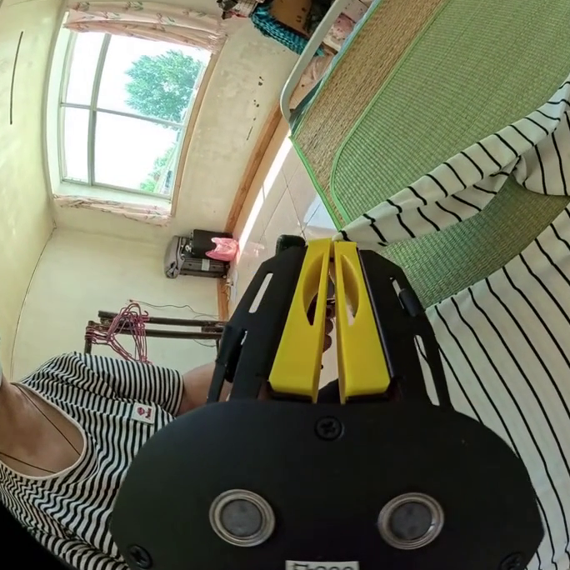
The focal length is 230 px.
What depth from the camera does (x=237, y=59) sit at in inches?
66.01

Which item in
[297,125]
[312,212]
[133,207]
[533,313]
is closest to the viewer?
[533,313]

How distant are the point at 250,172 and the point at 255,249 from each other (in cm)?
111.9

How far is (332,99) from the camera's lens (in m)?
0.466

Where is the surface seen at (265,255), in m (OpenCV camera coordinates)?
(-0.199, -0.289, 2.315)

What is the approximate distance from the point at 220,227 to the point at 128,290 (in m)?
1.716

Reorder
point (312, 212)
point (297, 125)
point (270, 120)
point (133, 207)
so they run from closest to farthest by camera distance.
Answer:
1. point (297, 125)
2. point (312, 212)
3. point (270, 120)
4. point (133, 207)

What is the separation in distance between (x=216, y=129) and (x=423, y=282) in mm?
2915

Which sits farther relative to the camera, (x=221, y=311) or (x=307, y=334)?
(x=221, y=311)

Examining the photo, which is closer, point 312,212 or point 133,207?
point 312,212

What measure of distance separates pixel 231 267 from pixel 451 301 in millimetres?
3446

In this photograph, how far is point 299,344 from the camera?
7.3cm

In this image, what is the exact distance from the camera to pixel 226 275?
3.741 metres

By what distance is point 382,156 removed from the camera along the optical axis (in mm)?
330

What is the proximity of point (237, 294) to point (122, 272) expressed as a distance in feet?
6.242

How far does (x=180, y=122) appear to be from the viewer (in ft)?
7.378

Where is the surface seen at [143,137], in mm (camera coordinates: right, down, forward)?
(-1911, -1741, 2334)

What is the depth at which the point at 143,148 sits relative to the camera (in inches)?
96.79

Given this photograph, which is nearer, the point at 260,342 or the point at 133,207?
the point at 260,342

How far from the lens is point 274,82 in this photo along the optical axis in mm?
1946

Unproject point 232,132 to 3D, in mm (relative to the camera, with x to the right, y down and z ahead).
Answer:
(-698, -1775, 2383)

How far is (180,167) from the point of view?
263.3 cm

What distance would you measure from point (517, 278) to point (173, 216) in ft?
12.308
